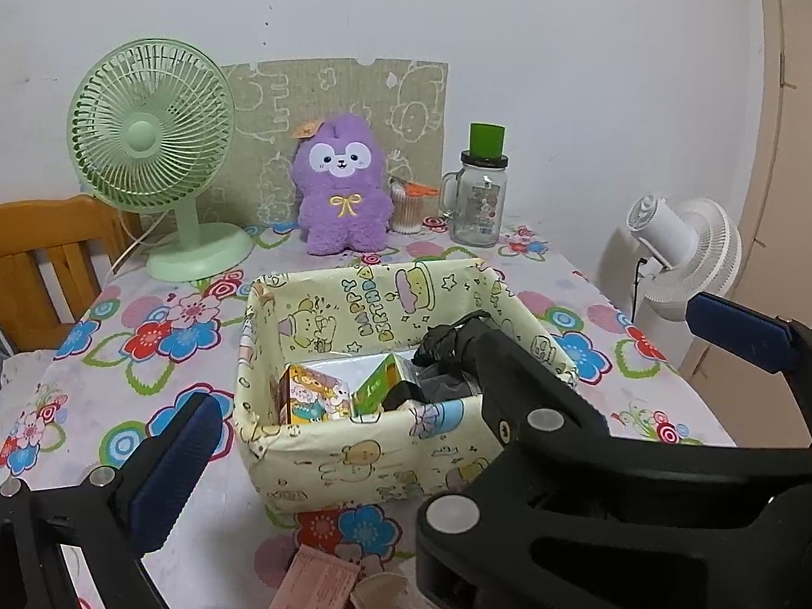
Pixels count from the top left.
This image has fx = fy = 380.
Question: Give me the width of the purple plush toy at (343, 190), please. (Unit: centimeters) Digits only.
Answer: 12.7

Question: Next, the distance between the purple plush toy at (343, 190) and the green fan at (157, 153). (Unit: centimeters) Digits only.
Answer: 25.7

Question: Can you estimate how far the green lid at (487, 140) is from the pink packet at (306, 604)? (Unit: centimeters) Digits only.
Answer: 55.4

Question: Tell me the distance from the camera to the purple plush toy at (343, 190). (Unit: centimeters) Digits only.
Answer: 51.8

